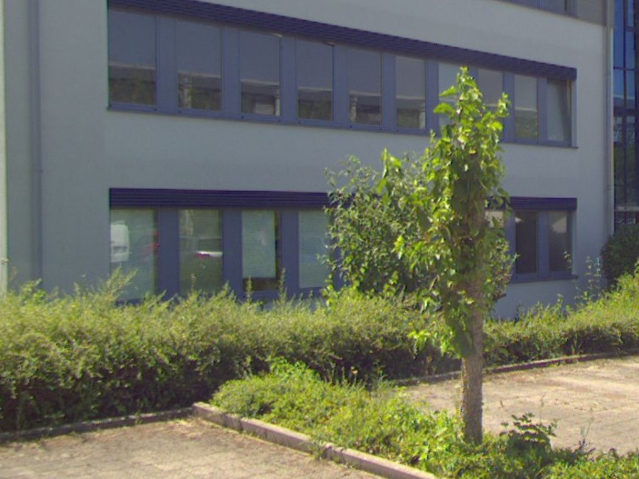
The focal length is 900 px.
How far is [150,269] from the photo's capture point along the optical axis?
15947mm

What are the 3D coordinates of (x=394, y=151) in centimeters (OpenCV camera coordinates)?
(45, -49, 519)

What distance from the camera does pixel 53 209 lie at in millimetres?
14831

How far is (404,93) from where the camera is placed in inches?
762

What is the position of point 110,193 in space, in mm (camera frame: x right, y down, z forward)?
(-3348, -731, 15322)

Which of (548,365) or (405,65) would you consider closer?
(548,365)

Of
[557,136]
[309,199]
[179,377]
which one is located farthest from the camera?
[557,136]

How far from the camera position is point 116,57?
15.6 metres

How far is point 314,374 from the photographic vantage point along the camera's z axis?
6940mm

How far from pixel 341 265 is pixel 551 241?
462 inches

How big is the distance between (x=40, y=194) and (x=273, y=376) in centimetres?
861

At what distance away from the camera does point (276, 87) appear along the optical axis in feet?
57.2

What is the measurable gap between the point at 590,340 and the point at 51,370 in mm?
6674

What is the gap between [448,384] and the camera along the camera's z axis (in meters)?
8.54

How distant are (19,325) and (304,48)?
1141 cm

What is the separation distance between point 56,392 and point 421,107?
13.6m

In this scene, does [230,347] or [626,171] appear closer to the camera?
[230,347]

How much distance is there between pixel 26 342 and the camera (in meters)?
6.99

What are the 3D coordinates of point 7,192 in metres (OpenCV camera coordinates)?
(-4.65, -0.69, 14.43)

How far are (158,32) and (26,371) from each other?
10.3 m

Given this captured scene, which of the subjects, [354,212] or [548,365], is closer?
[548,365]

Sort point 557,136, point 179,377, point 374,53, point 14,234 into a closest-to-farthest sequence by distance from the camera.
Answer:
point 179,377 → point 14,234 → point 374,53 → point 557,136

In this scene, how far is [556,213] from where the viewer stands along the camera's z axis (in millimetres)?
22154
